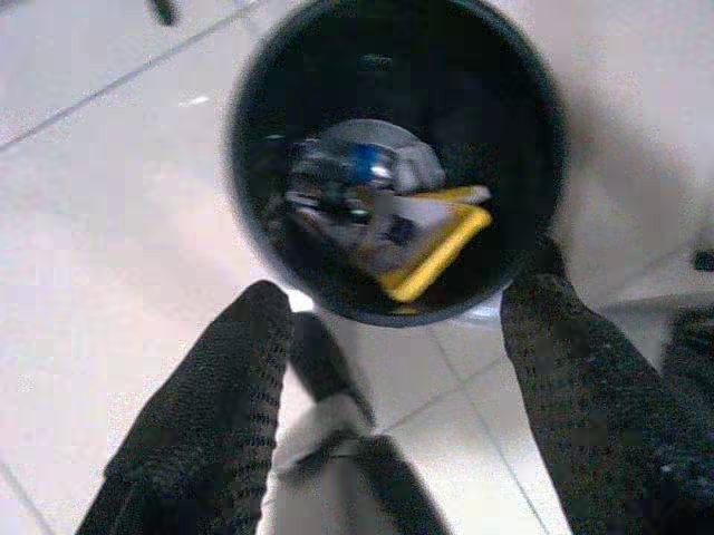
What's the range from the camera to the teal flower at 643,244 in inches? can't see any teal flower
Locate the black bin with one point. 392,168
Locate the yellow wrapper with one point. 428,240
